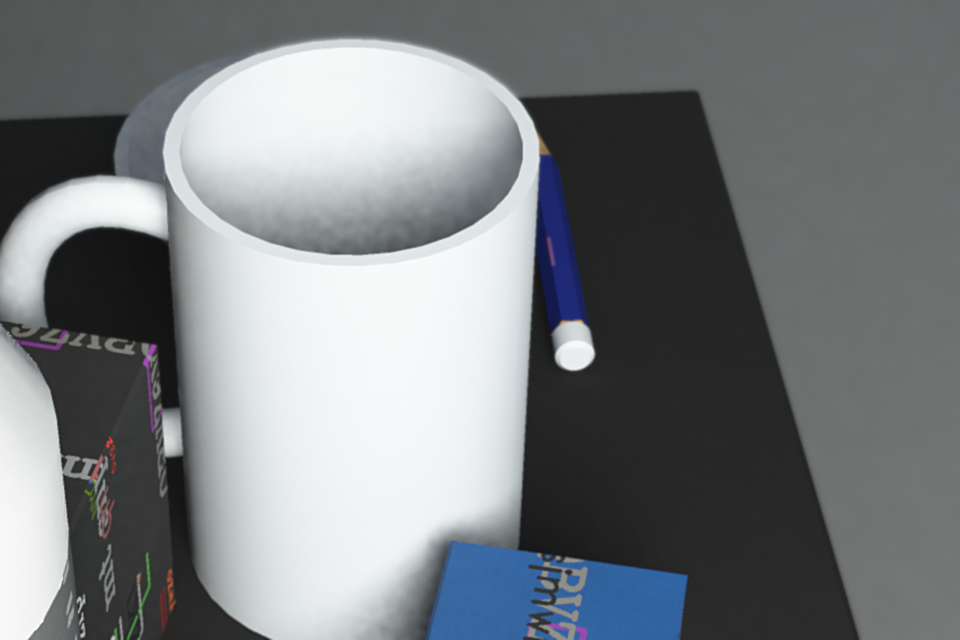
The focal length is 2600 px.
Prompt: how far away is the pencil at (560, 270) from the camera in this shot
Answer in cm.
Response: 60

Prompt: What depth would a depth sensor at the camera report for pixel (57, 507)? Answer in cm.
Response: 35

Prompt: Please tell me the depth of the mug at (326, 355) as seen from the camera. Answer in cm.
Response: 47

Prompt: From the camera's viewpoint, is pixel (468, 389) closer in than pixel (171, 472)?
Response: Yep.

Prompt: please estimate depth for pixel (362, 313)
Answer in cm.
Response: 46

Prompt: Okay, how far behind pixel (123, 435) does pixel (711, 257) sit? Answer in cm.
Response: 15

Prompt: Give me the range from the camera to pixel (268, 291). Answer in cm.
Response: 46

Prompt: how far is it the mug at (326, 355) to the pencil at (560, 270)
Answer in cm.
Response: 14

